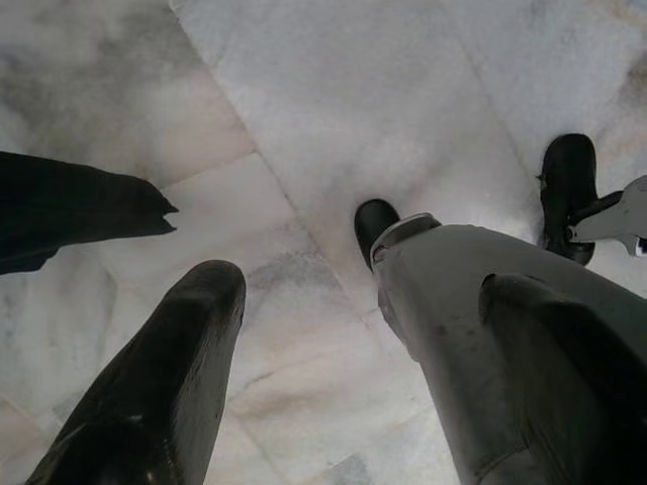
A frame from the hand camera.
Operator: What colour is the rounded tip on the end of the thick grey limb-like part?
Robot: The rounded tip is black.
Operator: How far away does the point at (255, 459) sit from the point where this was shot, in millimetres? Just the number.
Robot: 700
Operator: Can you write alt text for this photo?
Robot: A downward view of a pale stone floor, with dark gripper fingers and grey robot-like parts with black rounded ends reaching into the frame.
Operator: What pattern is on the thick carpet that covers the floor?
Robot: The floor isn't carpeted; it is bare, smooth stone tile with a marbled look.
